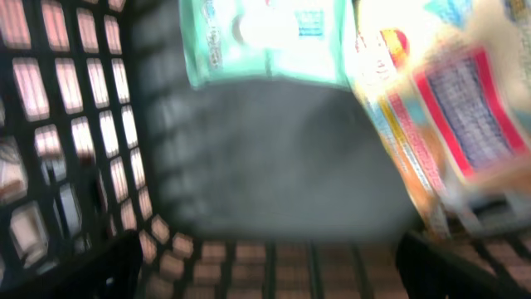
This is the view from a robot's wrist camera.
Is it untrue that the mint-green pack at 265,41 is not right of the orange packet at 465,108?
no
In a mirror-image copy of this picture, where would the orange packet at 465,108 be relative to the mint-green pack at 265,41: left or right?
left
